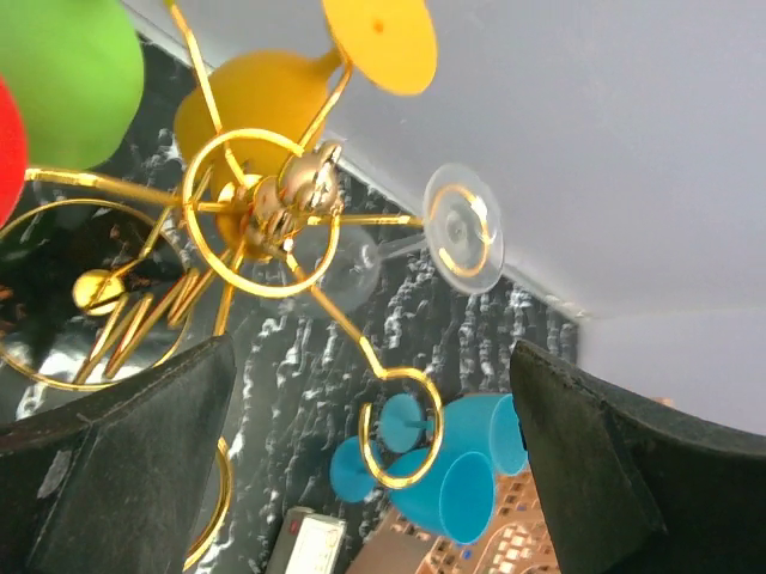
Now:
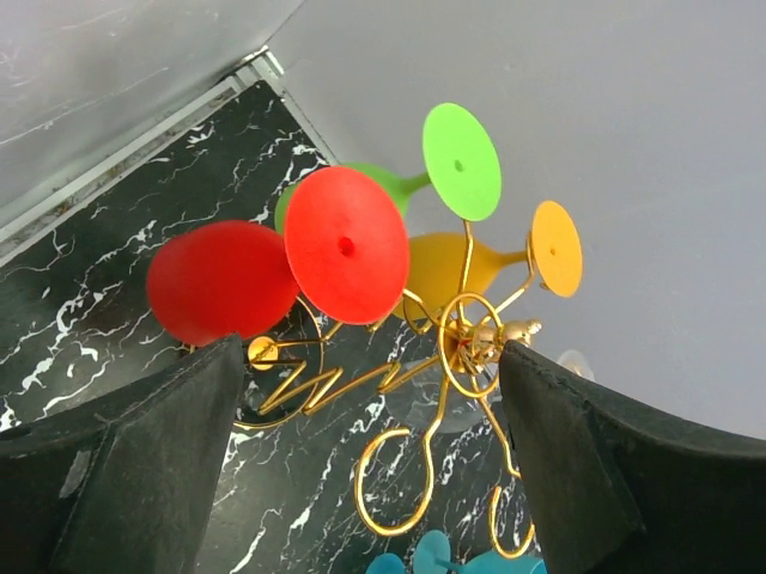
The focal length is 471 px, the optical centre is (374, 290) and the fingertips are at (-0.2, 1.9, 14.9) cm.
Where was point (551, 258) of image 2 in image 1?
[376, 39]
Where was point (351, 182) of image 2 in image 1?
out of view
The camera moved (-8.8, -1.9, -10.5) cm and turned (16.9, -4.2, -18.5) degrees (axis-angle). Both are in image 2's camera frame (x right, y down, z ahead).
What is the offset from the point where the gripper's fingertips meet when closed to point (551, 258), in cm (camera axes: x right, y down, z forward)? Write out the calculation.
Match in image 1: (376, 39)
Lens distortion: small
Without the rotation = (376, 39) rotated by (-16.9, 4.2, 18.5) degrees = (460, 211)
Parallax in x = 460 - 551 = -91 px
Pixels from centre = 460 - 374 = 86 px
Depth = (focal length * move right - pixels from centre * move ahead) / parallax = (471 * (-8.8) - 86 * (-10.5)) / (-91) = (-4144.8 - (-903)) / (-91) = -3241.8 / (-91) = 35.6 cm
Right of the camera = (x - centre x) * depth / focal length = (551 - 374) * 35.6 / 471 = 13.4 cm
Down from the camera = (y - centre y) * depth / focal length = (258 - 290) * 35.6 / 471 = -2.4 cm
From the fingertips = (right, down, depth) - fingertips = (13.4, -2.4, 35.6) - (-0.2, 1.9, 14.9) = (13.6, -4.3, 20.7) cm
If I closed now, would that point be between the fingertips? no
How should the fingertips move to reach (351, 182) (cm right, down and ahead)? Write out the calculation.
Match in image 1: out of view, so can't triangulate
Depth by eye ≈ 22.6 cm
Right of the camera = (x - centre x) * depth / focal length = (351 - 374) * 22.6 / 471 = -1.1 cm
Down from the camera = (y - centre y) * depth / focal length = (182 - 290) * 22.6 / 471 = -5.2 cm
From the fingertips = (right, down, depth) - fingertips = (-1.1, -5.2, 22.6) - (-0.2, 1.9, 14.9) = (-0.9, -7.1, 7.7) cm
If I closed now, would that point be between the fingertips? no
